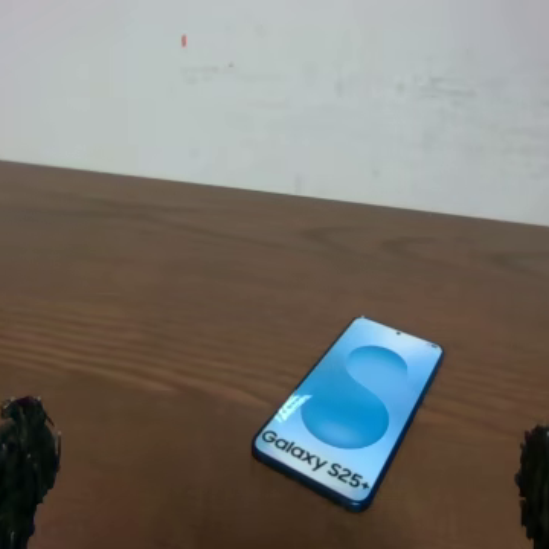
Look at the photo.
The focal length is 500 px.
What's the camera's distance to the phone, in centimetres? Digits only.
29.1
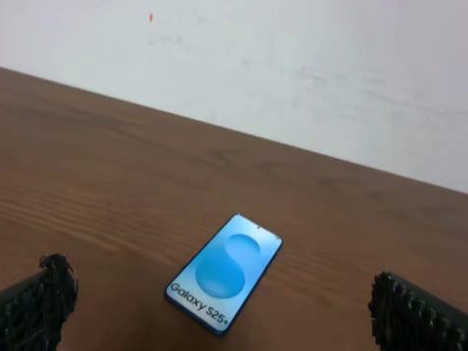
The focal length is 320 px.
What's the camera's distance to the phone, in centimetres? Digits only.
32.7
